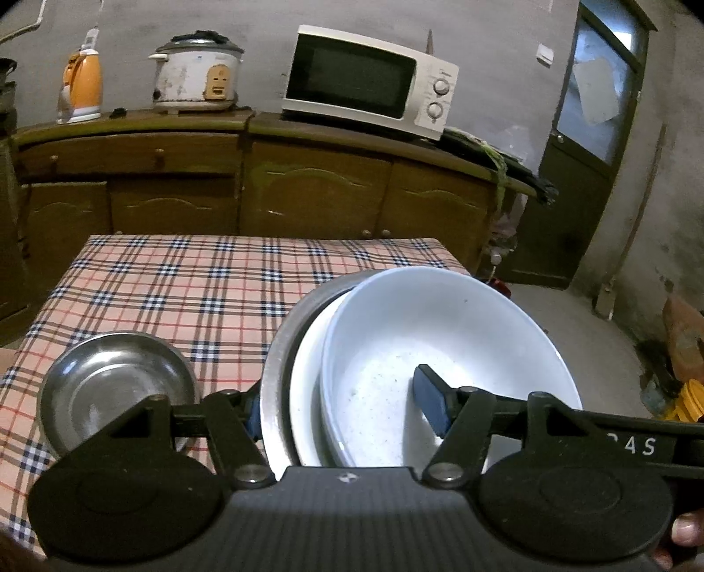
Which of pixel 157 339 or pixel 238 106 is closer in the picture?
pixel 157 339

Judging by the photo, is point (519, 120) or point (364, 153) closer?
point (364, 153)

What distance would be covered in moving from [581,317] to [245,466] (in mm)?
2431

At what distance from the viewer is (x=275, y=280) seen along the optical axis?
1.976 feet

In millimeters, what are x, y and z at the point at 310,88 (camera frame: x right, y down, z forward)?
(-106, -559, 733)

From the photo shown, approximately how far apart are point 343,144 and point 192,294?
1.718ft

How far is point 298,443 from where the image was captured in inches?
3.57

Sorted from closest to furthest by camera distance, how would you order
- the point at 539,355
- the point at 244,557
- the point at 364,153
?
the point at 244,557 < the point at 539,355 < the point at 364,153

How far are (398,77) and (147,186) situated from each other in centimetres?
74.0

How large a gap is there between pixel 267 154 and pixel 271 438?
795 mm

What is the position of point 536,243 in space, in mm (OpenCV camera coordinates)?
(1179, -359, 1833)

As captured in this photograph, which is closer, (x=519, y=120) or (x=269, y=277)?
(x=269, y=277)

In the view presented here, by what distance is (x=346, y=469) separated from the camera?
0.06 metres

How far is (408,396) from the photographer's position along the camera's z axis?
0.494 feet

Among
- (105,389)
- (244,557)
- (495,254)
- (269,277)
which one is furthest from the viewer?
(495,254)

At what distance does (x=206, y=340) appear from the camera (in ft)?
1.45

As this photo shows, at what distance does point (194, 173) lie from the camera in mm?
733

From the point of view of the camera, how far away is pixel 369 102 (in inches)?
30.74

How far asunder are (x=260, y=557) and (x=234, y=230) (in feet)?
2.93

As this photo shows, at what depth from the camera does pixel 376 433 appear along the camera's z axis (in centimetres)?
13.3

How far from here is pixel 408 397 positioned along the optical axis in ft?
0.49

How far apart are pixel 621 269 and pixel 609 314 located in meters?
0.37

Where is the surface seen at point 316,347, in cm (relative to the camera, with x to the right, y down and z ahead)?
(-1.2, 1.7, 11.6)
